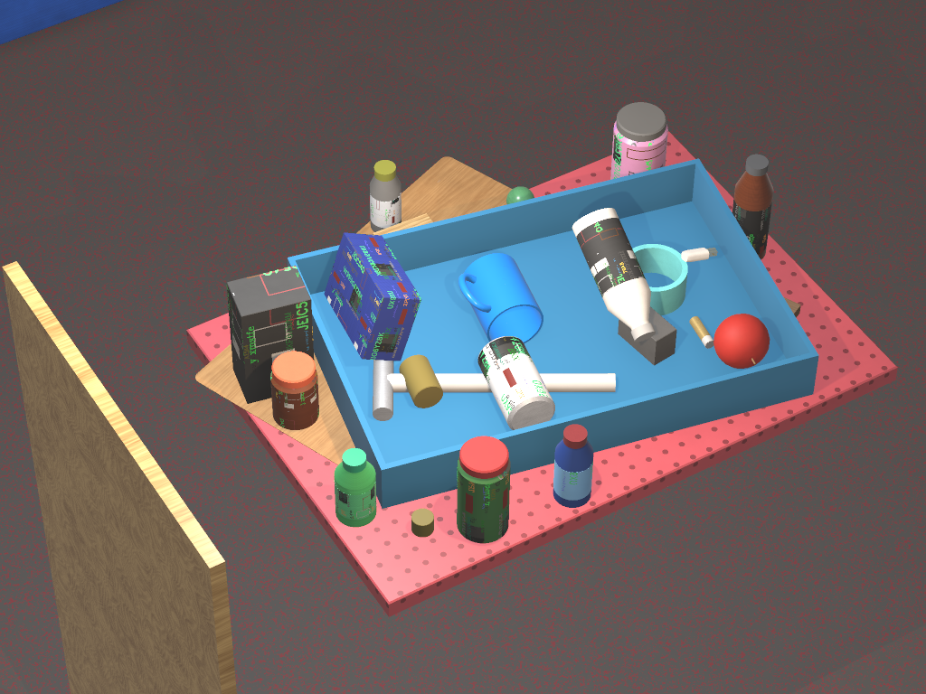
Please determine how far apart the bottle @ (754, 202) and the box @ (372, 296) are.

1.8 feet.

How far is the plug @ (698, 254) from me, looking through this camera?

12.2 feet.

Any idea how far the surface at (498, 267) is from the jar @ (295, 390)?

1.1 feet.

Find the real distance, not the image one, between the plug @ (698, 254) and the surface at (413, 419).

1.5 feet.

